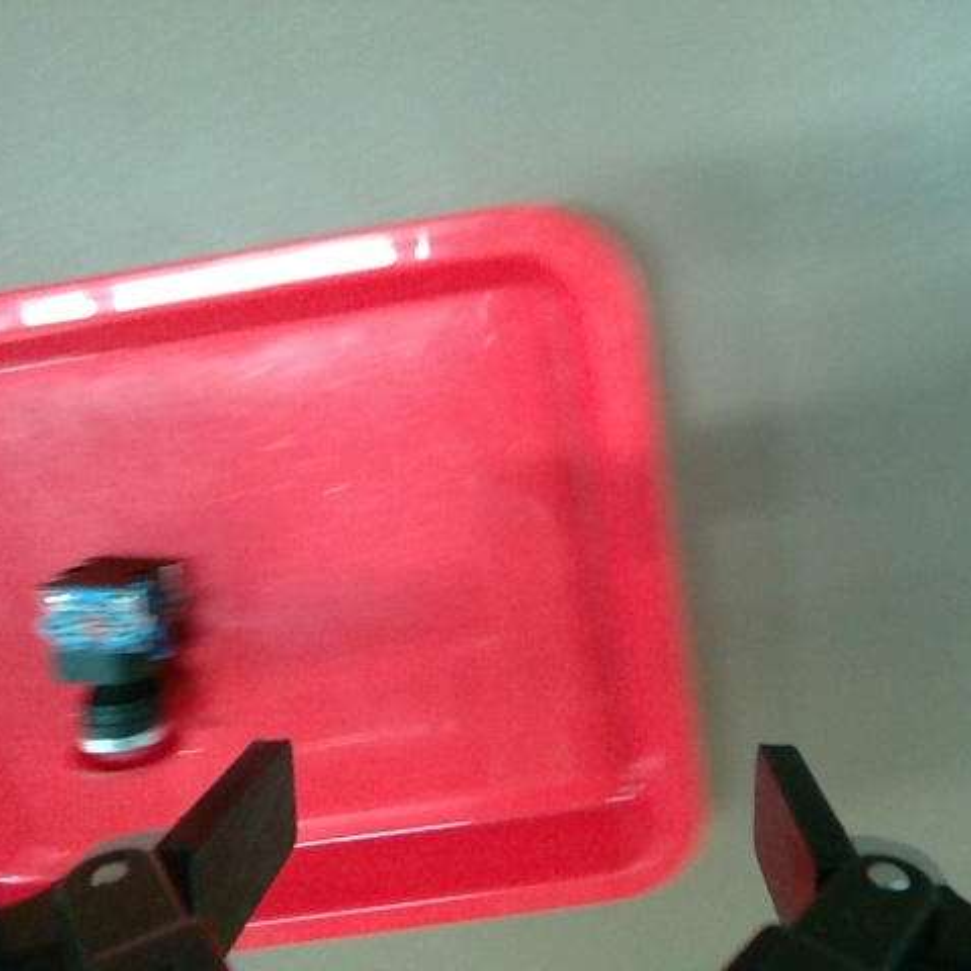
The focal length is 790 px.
In 3D, how far are the fingertips from the red tray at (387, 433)?
About 15.5 cm
